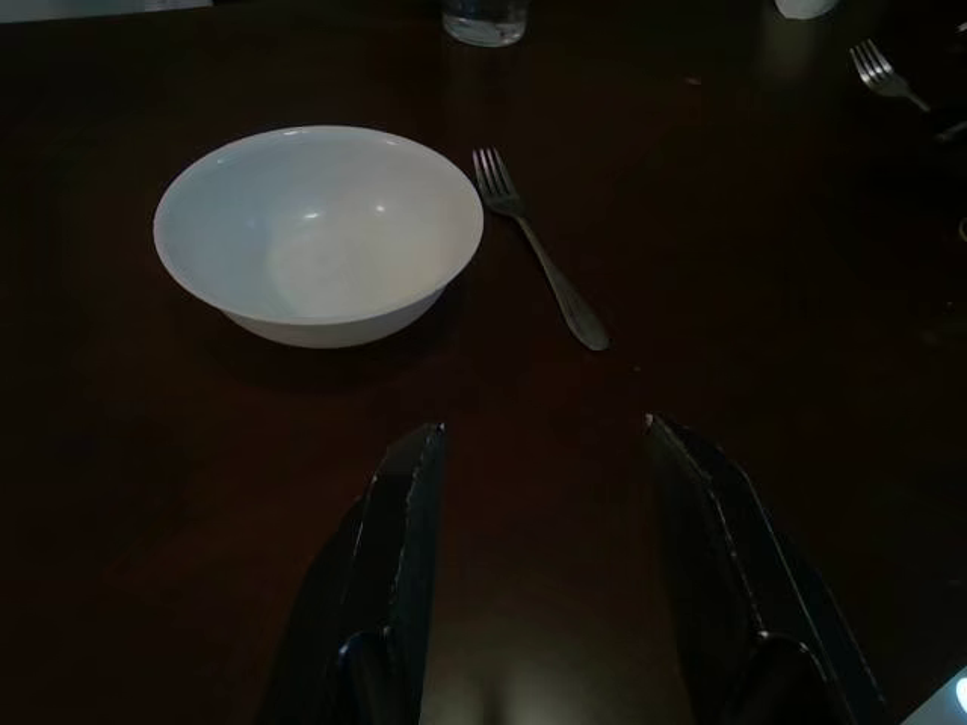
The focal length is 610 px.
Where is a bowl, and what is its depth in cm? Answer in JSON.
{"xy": [318, 233], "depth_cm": 33.0}
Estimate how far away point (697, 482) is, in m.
0.084
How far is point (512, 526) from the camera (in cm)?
25.2
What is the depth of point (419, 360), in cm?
29.7
